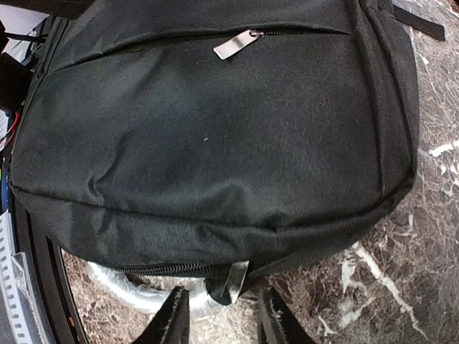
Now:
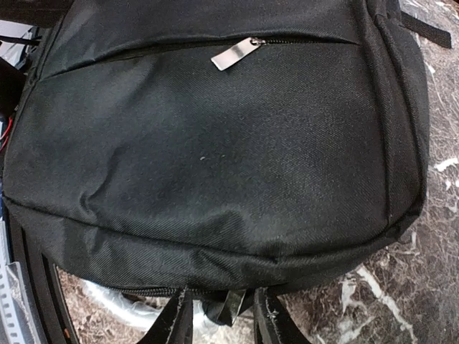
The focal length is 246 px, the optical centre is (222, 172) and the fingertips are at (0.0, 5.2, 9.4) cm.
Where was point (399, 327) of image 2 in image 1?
[399, 309]
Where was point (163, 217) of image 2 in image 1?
[169, 194]
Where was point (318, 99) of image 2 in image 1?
[313, 84]
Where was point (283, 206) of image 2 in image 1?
[282, 179]
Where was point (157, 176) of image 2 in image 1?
[163, 158]
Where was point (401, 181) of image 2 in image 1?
[393, 156]
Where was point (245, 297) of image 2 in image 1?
[247, 273]
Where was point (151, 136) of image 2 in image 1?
[157, 122]
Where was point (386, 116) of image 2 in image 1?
[377, 98]
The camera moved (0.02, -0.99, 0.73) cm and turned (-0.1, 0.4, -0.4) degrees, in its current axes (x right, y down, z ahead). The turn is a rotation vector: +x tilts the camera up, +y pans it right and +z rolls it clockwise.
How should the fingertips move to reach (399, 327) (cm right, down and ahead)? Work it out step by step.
Same point in image 1: (399, 309)
Lens distortion: too large to triangulate
Depth by eye ≈ 10.6 cm
Right of the camera ≈ 11.2 cm
Down from the camera ≈ 9.8 cm
Offset = (right, down, depth) - fingertips = (11.2, 9.8, 10.6) - (0.0, 5.2, 9.4) = (11.2, 4.6, 1.2) cm
Is that point where the fingertips would close? no
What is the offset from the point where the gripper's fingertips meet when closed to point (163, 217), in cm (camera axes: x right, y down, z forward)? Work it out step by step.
Same point in image 1: (169, 194)
Lens distortion: small
Without the rotation = (169, 194) rotated by (0.1, -0.4, 0.4) degrees = (167, 193)
Disparity in y = 193 - 217 = -24 px
Pixels from centre = 193 - 172 = 21 px
Depth = (focal length * move down - pixels from centre * move ahead) / disparity = (246 * (-0.99) - 21 * 0.73) / (-24) = (-243.54 - 15.33) / (-24) = -258.87 / (-24) = 10.8 cm
Right of the camera = (x - centre x) * depth / focal length = (163 - 222) * 10.8 / 246 = -2.6 cm
Down from the camera = (y - centre y) * depth / focal length = (217 - 172) * 10.8 / 246 = 2.0 cm
Offset = (right, down, depth) - fingertips = (-2.6, 2.0, 10.8) - (0.0, 5.2, 9.4) = (-2.6, -3.2, 1.4) cm
Is that point where the fingertips would close? no
